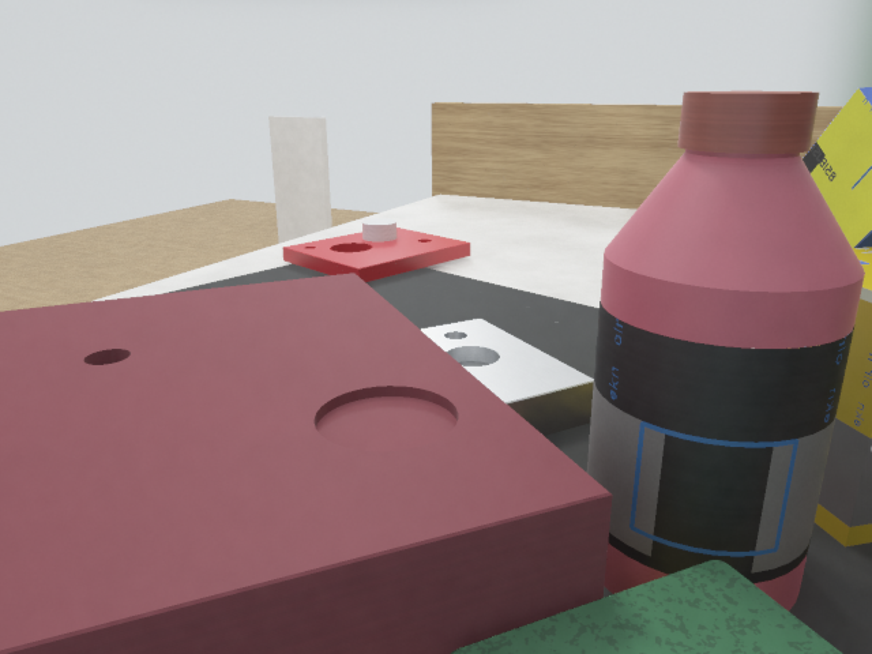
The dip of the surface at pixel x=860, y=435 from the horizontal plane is 90 degrees.
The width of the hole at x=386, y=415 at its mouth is 3.8 centimetres.
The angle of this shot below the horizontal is 20 degrees.
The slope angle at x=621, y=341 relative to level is 90 degrees.
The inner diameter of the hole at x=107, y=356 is 1.4 centimetres.
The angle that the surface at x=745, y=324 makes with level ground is 90 degrees.
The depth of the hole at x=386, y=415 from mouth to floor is 0.3 centimetres.
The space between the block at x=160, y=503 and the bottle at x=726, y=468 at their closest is 2.1 centimetres.
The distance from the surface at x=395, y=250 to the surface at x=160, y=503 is 40.9 centimetres.
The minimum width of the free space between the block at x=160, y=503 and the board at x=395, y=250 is 16.4 centimetres.
